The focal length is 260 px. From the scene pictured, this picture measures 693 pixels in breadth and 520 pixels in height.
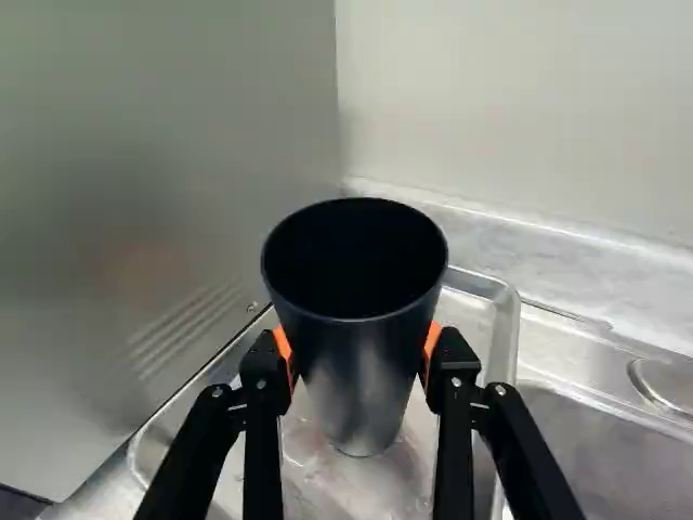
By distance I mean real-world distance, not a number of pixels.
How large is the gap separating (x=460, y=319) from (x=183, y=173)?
28.9cm

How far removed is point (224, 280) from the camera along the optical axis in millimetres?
212

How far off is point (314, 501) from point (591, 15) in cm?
43.3

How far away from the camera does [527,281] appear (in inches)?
12.78

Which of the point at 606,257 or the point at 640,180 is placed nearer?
the point at 640,180

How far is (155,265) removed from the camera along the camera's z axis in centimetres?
16.1

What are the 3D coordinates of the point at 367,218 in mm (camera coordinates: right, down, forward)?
(6, -28, 144)

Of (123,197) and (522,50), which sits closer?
(123,197)

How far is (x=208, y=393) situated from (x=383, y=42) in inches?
14.27

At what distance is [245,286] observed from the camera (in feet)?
0.767

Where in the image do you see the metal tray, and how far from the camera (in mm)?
(506, 347), 246 mm

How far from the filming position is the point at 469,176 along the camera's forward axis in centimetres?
32.0

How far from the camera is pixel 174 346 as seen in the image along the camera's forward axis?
19.0 centimetres

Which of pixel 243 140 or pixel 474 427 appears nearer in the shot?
pixel 474 427

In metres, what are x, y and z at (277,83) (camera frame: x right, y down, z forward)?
(-0.060, -0.142, 0.198)

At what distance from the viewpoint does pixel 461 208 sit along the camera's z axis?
12.78 inches

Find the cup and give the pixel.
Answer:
(357, 359)

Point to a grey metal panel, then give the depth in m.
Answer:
(142, 163), 0.139 m

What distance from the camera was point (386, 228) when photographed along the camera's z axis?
14.5 centimetres

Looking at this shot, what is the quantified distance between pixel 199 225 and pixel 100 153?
0.064 metres
